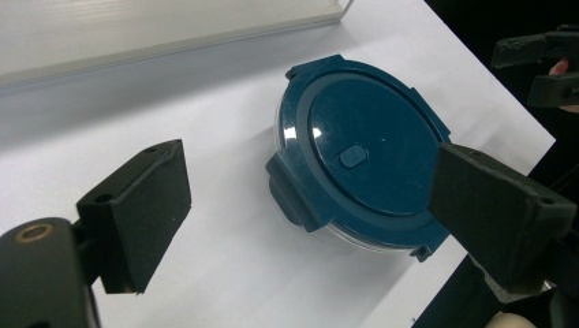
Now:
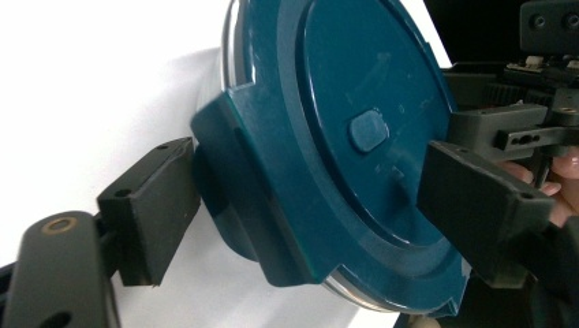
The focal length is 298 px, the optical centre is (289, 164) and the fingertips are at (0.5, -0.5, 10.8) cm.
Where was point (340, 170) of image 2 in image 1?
[338, 178]
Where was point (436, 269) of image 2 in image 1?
[414, 229]
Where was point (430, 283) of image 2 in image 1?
[408, 235]
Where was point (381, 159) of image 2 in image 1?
[362, 170]
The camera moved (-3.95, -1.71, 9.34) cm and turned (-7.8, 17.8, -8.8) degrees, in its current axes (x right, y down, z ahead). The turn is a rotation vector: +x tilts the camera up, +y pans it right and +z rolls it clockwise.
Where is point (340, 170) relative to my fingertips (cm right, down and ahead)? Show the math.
Match in image 1: (338, 178)
Lens distortion: small
Corrected for the turn = (338, 178) rotated by (7.8, -17.8, 8.8) degrees = (245, 137)
Shift in x = 245 − 340 = -95 px
Pixels from centre = 245 − 289 = -44 px
Depth = (focal length × move right − pixels from centre × move ahead) ÷ shift = (298 × (-3.95) − (-44) × 9.34) ÷ (-95) = (-1177.1 − (-410.96)) ÷ (-95) = -766.14 ÷ (-95) = 8.1 cm
Right of the camera = (x − centre x) × depth ÷ focal length = (340 − 289) × 8.1 ÷ 298 = 1.4 cm
Down from the camera = (y − centre y) × depth ÷ focal length = (170 − 164) × 8.1 ÷ 298 = 0.2 cm
Offset = (right, down, depth) − fingertips = (1.4, 0.2, 8.1) − (0.5, -0.5, 10.8) = (0.9, 0.7, -2.7) cm
Between the fingers? maybe
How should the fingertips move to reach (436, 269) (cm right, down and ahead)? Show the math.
Match in image 1: (414, 229)
Lens distortion: small
Corrected for the turn = (414, 229) rotated by (7.8, -17.8, 8.8) degrees = (306, 194)
Shift in x = 306 − 436 = -130 px
Pixels from centre = 306 − 289 = 17 px
Depth = (focal length × move right − pixels from centre × move ahead) ÷ shift = (298 × (-3.95) − 17 × 9.34) ÷ (-130) = (-1177.1 − 158.78) ÷ (-130) = -1335.88 ÷ (-130) = 10.3 cm
Right of the camera = (x − centre x) × depth ÷ focal length = (436 − 289) × 10.3 ÷ 298 = 5.1 cm
Down from the camera = (y − centre y) × depth ÷ focal length = (269 − 164) × 10.3 ÷ 298 = 3.6 cm
Offset = (right, down, depth) − fingertips = (5.1, 3.6, 10.3) − (0.5, -0.5, 10.8) = (4.6, 4.1, -0.5) cm
Between the fingers? no
